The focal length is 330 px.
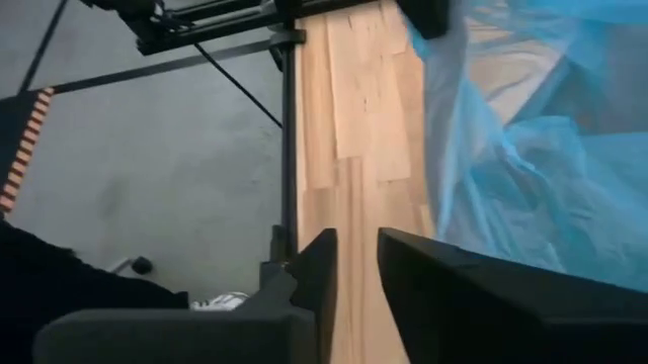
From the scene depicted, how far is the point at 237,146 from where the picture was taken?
1426 millimetres

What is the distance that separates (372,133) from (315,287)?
1.215 feet

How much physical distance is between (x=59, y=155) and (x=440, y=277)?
2113mm

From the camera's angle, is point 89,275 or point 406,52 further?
point 89,275

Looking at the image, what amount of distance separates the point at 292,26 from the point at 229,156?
0.965m

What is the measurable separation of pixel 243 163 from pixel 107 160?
727mm

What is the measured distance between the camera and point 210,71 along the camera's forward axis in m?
1.661

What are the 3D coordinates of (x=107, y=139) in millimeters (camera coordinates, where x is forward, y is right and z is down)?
(1624, -1088, -229)

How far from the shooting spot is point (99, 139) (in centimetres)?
163.7

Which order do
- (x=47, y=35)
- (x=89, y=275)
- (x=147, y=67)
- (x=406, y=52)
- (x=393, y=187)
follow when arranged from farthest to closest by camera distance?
(x=47, y=35)
(x=147, y=67)
(x=89, y=275)
(x=406, y=52)
(x=393, y=187)

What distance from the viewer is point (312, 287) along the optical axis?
0.201 ft

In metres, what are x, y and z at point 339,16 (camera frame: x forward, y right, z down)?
(0.516, 0.022, -0.266)

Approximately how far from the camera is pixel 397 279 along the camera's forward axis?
8.6 cm

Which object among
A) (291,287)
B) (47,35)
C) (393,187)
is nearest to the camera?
(291,287)

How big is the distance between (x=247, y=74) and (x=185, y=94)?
331 millimetres

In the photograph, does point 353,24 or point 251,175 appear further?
point 251,175

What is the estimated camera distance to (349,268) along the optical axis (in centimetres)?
35.5

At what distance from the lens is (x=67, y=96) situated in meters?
1.838

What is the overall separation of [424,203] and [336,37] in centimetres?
29.5

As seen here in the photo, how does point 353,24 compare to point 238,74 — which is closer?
point 353,24

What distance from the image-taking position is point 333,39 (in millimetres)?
499

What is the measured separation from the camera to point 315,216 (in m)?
0.386

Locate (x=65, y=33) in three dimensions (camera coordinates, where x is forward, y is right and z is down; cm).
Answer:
(211.2, -169.5, -98.4)
